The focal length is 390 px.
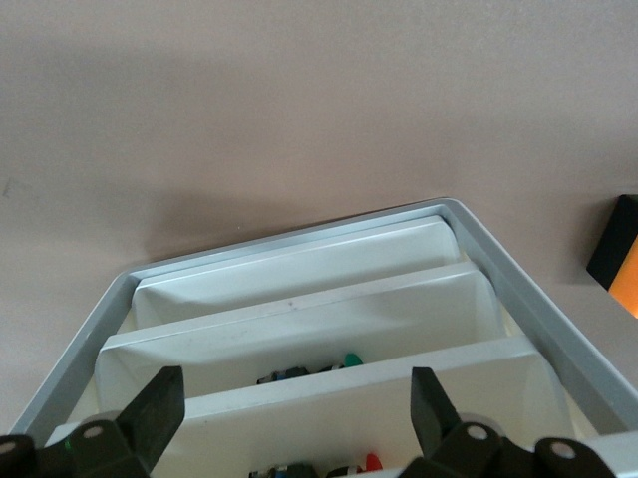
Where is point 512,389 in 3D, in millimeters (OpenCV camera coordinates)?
(94, 72, 189)

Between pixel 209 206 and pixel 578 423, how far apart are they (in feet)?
0.880

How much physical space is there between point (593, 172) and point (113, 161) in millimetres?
369

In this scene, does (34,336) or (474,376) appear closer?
(474,376)

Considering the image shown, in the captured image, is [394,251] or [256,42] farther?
[394,251]

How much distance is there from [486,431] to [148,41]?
0.280m

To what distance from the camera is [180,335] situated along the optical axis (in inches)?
9.83

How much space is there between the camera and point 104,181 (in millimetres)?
296

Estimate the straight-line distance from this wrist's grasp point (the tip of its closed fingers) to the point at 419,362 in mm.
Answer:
63

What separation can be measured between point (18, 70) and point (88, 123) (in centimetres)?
4.9

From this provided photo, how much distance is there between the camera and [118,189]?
0.984ft

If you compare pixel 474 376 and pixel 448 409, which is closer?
pixel 448 409

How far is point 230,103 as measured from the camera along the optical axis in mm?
268

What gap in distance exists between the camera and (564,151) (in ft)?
0.951

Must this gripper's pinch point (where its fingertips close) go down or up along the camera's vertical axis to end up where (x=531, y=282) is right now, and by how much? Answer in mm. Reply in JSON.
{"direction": "up", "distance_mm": 42}

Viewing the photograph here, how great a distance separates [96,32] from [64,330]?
0.276m

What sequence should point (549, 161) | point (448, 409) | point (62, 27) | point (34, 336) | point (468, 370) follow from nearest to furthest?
1. point (448, 409)
2. point (468, 370)
3. point (62, 27)
4. point (549, 161)
5. point (34, 336)

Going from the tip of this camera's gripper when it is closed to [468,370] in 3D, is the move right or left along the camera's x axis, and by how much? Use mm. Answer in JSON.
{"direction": "right", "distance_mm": 80}

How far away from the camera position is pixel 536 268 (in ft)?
1.130

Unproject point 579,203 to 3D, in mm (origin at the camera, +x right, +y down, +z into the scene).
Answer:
(210, -32, 312)

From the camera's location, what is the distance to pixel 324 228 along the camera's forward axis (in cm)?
30.6

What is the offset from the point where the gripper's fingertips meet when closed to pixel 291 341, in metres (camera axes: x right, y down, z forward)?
(-0.010, 0.004, 0.097)

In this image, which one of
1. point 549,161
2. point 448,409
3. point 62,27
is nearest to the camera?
point 448,409

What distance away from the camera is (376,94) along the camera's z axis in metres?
0.267

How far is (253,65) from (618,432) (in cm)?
27.0

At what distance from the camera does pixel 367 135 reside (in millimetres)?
282

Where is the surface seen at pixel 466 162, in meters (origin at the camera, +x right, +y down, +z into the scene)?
(0.110, -0.061, 0.293)
